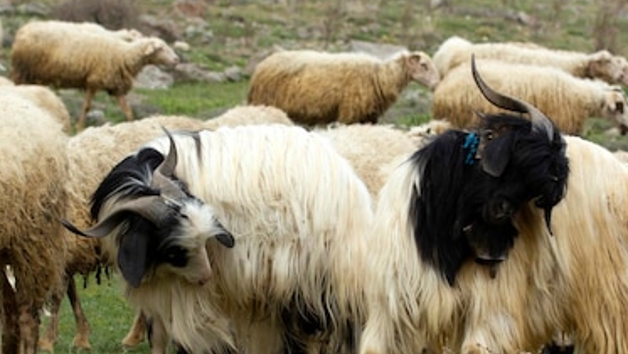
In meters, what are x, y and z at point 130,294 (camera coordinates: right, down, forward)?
(-1.17, 0.75, 9.22)

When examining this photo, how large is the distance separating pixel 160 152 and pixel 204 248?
0.86 meters

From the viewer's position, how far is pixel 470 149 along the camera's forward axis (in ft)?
27.4

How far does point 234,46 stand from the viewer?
3447cm

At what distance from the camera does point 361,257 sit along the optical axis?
29.5 ft

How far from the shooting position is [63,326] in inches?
595

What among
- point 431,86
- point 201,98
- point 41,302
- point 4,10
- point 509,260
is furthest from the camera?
point 4,10

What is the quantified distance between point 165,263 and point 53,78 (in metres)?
17.0

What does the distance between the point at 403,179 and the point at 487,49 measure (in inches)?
710

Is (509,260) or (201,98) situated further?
(201,98)

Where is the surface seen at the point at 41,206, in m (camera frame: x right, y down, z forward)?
(-1.81, 0.20, 9.60)

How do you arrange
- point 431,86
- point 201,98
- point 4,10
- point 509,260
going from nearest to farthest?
point 509,260 → point 431,86 → point 201,98 → point 4,10

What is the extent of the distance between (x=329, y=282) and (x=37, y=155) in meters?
2.14

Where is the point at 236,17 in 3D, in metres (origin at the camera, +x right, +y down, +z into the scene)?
(-2.03, -4.16, 37.92)

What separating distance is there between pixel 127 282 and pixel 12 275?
1839 mm

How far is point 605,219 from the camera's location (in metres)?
8.50

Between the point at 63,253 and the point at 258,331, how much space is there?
154 cm

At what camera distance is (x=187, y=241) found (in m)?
8.80

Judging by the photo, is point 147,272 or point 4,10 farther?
point 4,10

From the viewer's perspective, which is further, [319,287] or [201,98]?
[201,98]

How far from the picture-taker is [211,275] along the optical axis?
895cm

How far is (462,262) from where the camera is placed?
8.29 metres

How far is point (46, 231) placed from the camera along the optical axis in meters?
9.67
